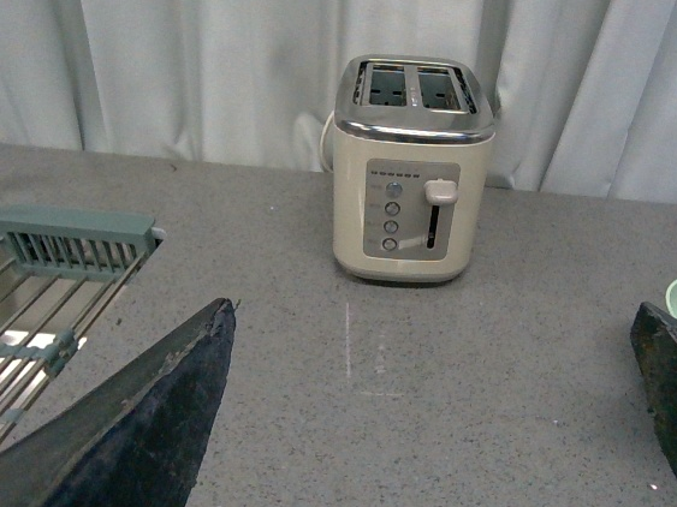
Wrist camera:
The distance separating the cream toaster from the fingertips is 33.0 cm.
